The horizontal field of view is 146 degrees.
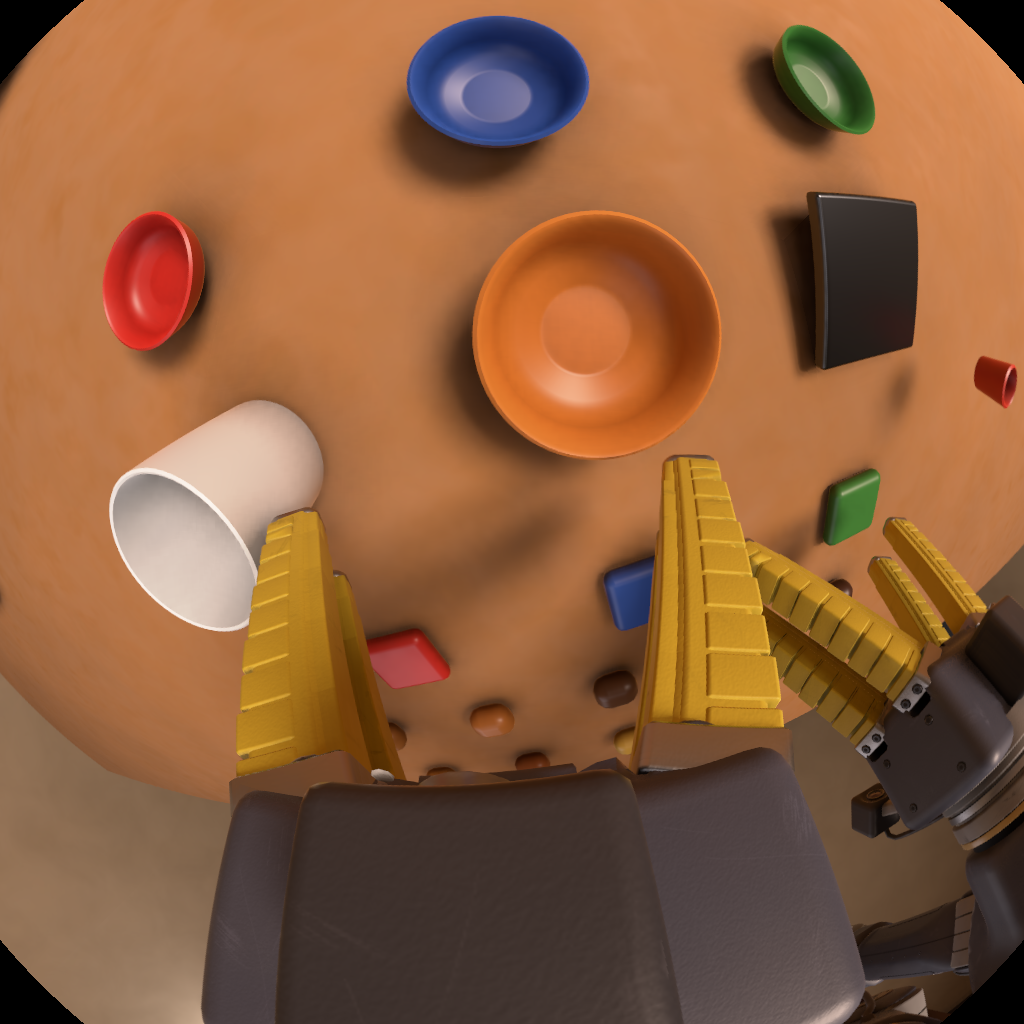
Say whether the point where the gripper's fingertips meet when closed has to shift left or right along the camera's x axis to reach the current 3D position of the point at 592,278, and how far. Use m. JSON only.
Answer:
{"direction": "right", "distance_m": 0.042}

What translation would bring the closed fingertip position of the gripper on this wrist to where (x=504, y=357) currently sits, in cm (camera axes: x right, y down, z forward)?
(0.3, -7.2, 1.5)

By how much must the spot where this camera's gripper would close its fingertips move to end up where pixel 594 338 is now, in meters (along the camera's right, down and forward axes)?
(0.044, -0.085, 0.022)

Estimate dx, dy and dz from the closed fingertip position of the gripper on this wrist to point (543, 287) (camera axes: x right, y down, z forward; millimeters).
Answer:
(20, -102, 6)

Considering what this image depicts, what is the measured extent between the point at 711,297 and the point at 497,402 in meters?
0.10

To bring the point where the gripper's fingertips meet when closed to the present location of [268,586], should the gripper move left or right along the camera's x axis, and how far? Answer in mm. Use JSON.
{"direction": "left", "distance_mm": 60}

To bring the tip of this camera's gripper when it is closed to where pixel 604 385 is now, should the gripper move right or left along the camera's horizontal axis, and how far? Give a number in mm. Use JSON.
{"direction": "right", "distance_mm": 50}

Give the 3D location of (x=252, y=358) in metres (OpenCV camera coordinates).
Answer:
(-0.132, -0.078, 0.165)

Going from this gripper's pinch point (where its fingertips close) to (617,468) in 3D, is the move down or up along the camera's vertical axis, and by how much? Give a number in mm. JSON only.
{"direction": "up", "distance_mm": 30}

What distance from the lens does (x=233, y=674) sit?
0.30 meters

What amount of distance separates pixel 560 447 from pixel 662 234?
0.10 m

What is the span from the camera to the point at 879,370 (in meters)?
0.18

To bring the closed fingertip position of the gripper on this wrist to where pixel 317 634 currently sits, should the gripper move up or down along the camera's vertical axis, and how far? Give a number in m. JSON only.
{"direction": "down", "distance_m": 0.021}

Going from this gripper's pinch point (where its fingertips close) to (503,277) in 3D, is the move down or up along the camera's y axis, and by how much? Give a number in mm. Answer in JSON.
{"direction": "up", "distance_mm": 92}

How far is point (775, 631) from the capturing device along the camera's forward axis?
5.94 inches

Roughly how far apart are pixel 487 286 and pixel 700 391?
0.10 meters

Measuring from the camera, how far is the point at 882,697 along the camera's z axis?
0.344 feet

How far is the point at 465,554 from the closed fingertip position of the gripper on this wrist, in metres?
0.09

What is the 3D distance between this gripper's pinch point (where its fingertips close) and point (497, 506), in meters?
0.07

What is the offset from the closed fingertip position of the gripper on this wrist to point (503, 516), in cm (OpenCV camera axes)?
(0.2, -0.4, 7.7)
